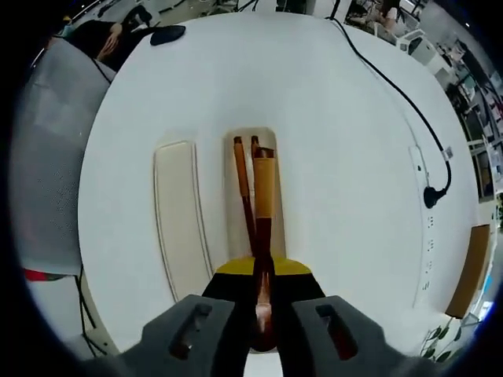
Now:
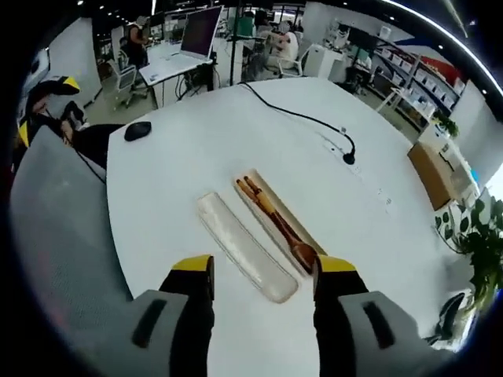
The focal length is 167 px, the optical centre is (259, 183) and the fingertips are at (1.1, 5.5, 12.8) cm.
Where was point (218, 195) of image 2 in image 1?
[196, 147]
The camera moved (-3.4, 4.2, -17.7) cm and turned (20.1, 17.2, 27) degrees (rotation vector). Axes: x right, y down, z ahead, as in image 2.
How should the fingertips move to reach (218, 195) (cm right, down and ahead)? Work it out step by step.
In image 1: (196, 147)
Lens distortion: small
Corrected for the turn = (196, 147) rotated by (-20.1, -17.2, -27) degrees = (131, 257)
Parallax in x = 131 - 218 = -87 px
Pixels from centre = 131 - 259 = -128 px
Depth = (focal length · move right - pixels from centre · move ahead) / parallax = (167 · (-3.4) - (-128) · (-17.7)) / (-87) = (-567.8 - 2265.6) / (-87) = -2833.4 / (-87) = 32.6 cm
Right of the camera ≈ -8.2 cm
Down from the camera ≈ 2.4 cm
From the fingertips = (right, down, depth) - fingertips = (-8.2, 2.4, 32.6) - (1.1, 5.5, 12.8) = (-9.3, -3.1, 19.8) cm
Would the fingertips close on that exact spot? no
